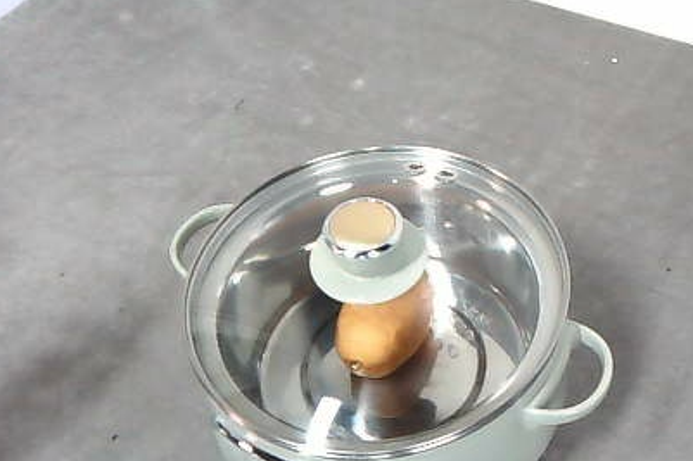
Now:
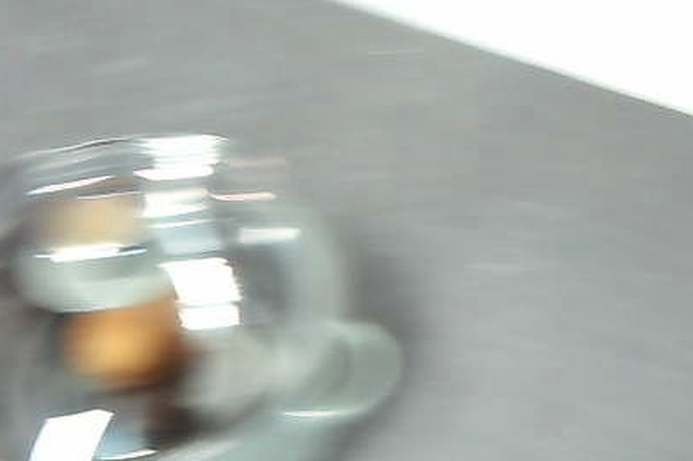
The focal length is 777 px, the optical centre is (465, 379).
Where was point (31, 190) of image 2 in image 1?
[325, 187]
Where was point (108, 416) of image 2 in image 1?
[362, 396]
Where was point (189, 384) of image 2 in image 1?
[432, 373]
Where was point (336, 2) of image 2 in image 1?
[585, 15]
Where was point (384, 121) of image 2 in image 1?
[625, 132]
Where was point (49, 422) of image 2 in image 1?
[314, 396]
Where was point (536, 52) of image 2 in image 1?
out of view
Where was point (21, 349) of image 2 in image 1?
[296, 330]
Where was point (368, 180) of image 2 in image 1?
[606, 189]
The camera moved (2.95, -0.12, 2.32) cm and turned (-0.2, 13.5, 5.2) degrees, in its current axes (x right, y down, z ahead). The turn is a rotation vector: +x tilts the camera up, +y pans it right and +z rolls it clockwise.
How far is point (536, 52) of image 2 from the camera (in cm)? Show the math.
Match in image 1: out of view, so can't triangulate
Estimated depth ≈ 81.1 cm
